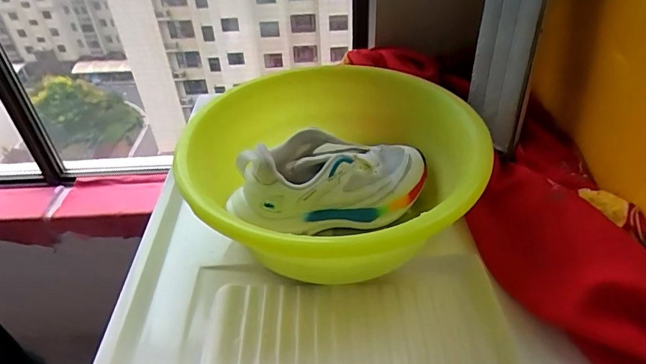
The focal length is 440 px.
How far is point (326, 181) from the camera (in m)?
0.552
